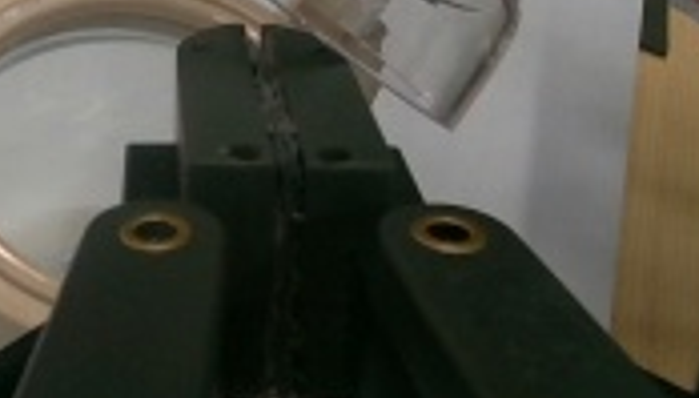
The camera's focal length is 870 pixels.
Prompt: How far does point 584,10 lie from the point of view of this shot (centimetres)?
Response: The depth is 35.6 centimetres.

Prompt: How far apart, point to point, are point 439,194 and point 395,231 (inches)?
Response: It's about 7.8 inches.

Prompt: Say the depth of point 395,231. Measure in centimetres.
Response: It's 8.0 centimetres away.

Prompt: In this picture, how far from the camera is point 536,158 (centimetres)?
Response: Roughly 30.0 centimetres from the viewpoint.

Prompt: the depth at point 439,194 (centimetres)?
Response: Estimated at 27.8 centimetres.

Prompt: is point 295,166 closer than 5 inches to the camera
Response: Yes.

